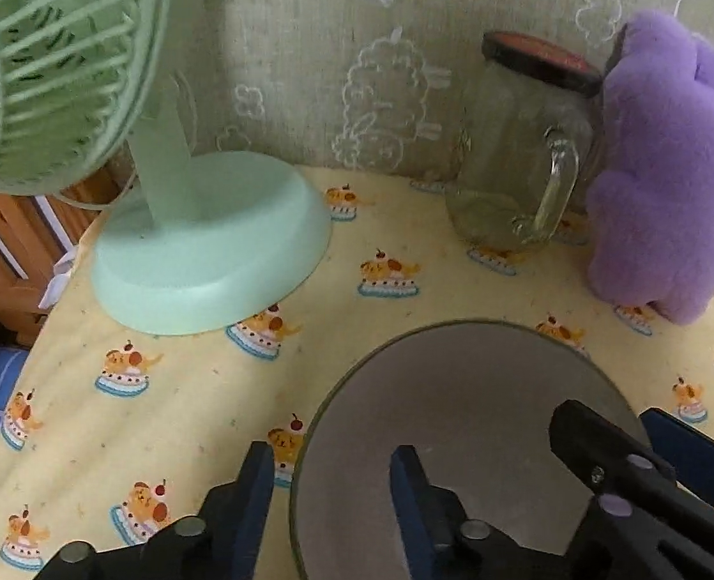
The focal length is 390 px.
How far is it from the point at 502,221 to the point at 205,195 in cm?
19.6

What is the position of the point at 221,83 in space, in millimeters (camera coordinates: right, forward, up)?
(-102, 270, 169)

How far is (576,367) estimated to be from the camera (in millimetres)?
128

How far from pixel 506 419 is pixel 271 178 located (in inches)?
8.57

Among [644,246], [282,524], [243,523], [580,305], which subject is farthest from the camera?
[580,305]

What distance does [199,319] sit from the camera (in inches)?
8.16

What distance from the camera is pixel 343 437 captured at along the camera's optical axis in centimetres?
11.2

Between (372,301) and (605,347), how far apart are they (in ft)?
0.505

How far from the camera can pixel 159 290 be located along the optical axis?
0.207 metres

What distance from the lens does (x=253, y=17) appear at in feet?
0.749

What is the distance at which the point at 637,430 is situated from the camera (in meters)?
0.110

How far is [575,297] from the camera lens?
0.239m

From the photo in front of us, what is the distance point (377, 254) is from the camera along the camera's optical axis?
0.250 meters

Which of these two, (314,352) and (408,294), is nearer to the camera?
(314,352)

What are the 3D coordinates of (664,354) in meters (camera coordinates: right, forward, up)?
(0.221, 0.215, -0.034)

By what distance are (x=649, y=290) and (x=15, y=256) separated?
70.9cm

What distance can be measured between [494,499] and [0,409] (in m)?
0.725

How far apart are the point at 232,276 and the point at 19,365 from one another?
60.3 centimetres

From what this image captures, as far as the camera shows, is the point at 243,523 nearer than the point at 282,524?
Yes

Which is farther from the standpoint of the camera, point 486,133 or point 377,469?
point 486,133

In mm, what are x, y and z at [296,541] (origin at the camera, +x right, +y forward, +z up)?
(-15, 86, -65)

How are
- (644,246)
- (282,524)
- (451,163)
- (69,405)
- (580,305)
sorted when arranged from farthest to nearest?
(451,163)
(580,305)
(644,246)
(69,405)
(282,524)

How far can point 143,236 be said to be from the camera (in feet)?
0.754
